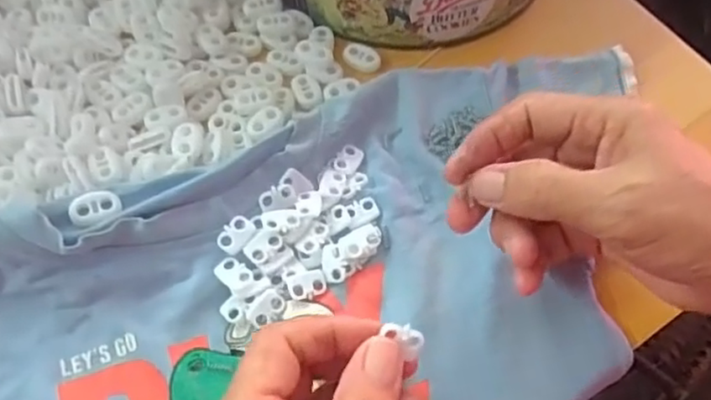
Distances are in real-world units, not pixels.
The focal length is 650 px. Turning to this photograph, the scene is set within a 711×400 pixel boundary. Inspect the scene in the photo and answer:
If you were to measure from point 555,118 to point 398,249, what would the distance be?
99 millimetres

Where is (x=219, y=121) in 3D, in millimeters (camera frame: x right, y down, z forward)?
(-73, -42, 354)

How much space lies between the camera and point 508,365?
0.298 meters

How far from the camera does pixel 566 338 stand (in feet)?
0.989

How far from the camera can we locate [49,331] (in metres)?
0.304

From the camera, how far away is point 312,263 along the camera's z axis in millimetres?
318

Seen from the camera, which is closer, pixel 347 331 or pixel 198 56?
pixel 347 331

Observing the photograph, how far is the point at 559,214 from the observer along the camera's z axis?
253 millimetres

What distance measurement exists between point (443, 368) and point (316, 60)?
182 mm

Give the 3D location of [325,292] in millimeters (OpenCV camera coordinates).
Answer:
(-14, 45, 313)

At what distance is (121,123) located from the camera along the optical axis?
0.346 meters

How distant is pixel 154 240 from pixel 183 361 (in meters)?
0.058

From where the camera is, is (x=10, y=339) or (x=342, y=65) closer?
(x=10, y=339)

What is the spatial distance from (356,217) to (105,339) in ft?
0.429

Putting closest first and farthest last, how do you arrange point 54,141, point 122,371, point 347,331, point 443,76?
point 347,331, point 122,371, point 54,141, point 443,76

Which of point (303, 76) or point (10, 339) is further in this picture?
point (303, 76)

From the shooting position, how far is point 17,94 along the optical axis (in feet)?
1.136

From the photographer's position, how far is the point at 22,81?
13.82 inches

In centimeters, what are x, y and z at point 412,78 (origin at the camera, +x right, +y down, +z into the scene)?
(3.2, -6.9, 36.9)

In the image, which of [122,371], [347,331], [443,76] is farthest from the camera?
[443,76]

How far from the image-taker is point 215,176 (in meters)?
0.316

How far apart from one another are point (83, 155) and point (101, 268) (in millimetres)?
60

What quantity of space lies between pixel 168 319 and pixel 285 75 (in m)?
0.151
